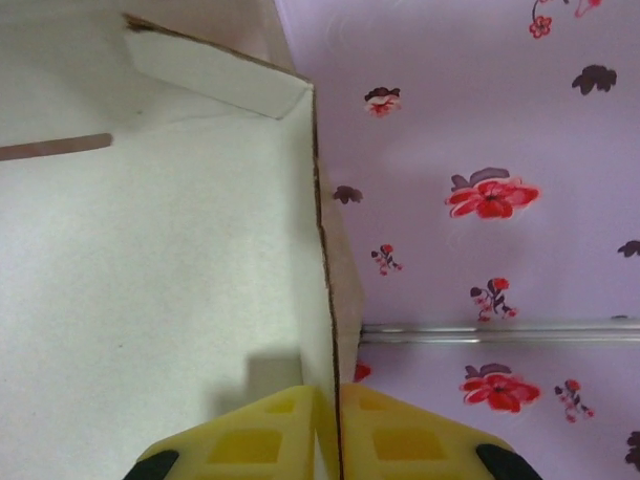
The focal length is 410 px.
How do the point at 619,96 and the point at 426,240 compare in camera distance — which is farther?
the point at 426,240

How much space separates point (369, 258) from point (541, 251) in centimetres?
25.6

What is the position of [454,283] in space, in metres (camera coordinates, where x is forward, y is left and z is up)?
(0.676, -0.223, -0.072)

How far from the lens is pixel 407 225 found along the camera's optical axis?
616 mm

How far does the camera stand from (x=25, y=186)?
0.16 meters

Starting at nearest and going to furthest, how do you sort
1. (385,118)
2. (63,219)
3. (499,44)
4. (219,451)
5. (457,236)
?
(219,451) < (63,219) < (499,44) < (385,118) < (457,236)

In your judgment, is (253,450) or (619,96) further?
(619,96)

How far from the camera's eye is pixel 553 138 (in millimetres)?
486

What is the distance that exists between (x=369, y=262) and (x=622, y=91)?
39.7cm

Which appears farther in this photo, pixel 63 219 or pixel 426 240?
pixel 426 240

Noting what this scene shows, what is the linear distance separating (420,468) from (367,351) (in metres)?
0.75

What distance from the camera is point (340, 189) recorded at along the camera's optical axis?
1.951 feet

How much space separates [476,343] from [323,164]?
1.413 ft

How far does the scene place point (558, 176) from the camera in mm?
515

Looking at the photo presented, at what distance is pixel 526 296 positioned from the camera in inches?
26.15

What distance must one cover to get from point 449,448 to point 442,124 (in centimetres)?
48.9

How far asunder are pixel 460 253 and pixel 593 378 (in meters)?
0.29

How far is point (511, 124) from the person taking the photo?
484 millimetres

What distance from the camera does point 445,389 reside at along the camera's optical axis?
2.237 feet

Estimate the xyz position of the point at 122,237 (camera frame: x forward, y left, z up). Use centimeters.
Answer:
(16.2, 7.9, 0.1)

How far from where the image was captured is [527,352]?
689 mm

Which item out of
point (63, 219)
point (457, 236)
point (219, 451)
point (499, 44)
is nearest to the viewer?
point (219, 451)

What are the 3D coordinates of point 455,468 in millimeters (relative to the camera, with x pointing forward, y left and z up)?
(57, -19, -33)
